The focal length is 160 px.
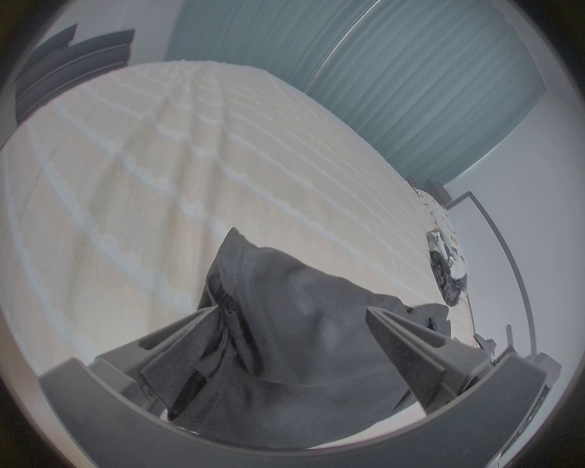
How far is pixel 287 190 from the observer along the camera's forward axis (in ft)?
0.725

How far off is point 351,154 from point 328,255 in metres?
0.483

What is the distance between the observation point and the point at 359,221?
0.291 metres

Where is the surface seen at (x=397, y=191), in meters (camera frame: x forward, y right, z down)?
(0.663, 0.510, -0.206)

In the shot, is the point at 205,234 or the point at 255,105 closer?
the point at 205,234

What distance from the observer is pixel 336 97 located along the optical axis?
104.4cm

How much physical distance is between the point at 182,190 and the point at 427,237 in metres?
0.891

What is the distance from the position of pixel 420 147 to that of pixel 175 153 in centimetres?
183.3

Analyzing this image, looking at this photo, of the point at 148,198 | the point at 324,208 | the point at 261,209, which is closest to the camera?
the point at 148,198

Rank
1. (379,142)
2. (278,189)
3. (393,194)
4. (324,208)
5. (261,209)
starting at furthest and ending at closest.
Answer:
(379,142), (393,194), (324,208), (278,189), (261,209)

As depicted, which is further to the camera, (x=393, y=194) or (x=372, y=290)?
(x=393, y=194)

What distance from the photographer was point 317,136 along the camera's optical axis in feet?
1.384

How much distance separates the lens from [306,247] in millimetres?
190

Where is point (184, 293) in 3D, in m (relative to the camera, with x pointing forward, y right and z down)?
(0.099, -0.080, 0.044)

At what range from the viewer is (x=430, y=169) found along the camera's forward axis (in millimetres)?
1257

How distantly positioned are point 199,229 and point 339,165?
0.375 m

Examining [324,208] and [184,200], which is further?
[324,208]

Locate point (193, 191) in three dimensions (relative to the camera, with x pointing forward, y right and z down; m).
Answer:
(0.140, -0.098, -0.043)

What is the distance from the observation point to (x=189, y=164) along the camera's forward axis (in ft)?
0.491

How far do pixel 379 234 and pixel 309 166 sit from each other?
0.675 ft

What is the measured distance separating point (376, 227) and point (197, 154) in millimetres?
350

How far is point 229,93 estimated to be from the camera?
29.9cm

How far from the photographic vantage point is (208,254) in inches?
4.89
